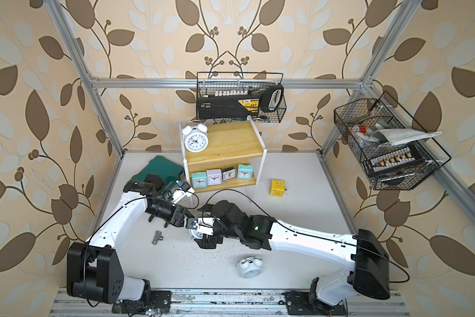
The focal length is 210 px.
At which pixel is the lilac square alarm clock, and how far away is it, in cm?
(214, 176), 86.1 cm
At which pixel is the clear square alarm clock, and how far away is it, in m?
(228, 174), 0.875 m
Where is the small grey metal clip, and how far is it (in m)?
(158, 236), 0.899 m
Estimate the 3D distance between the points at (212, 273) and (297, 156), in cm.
81.0
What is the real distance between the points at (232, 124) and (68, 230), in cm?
76.8
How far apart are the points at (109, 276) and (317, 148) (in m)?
1.228
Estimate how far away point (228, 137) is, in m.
0.822
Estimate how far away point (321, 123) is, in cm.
111.3
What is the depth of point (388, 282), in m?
0.448
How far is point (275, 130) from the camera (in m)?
1.157
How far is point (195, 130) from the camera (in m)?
0.713
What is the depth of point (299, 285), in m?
0.801
